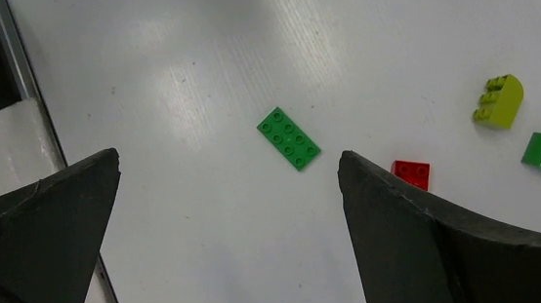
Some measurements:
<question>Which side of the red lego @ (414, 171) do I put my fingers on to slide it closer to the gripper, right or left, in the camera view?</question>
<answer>right</answer>
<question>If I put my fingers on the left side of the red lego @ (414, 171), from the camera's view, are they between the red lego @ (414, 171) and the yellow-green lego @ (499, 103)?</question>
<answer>no</answer>
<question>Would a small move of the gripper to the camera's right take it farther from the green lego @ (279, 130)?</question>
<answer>no</answer>
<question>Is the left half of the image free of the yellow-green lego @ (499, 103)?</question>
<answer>yes</answer>
